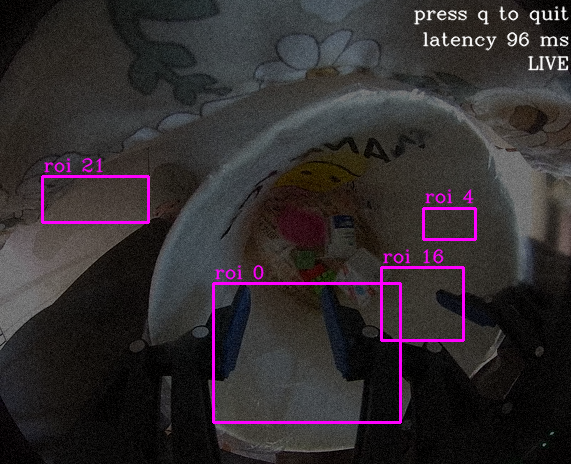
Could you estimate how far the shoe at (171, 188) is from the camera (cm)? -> 31.3 cm
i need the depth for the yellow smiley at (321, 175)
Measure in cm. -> 19.4 cm
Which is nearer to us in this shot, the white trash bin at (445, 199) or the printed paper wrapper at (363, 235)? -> The white trash bin
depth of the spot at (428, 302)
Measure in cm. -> 19.5 cm
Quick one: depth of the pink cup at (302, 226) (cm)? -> 32.6 cm
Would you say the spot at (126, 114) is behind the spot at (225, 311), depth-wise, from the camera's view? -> No
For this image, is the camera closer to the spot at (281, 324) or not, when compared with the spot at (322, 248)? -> Yes
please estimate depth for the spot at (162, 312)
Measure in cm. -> 8.3 cm
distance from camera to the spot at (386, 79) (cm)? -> 6.8 cm
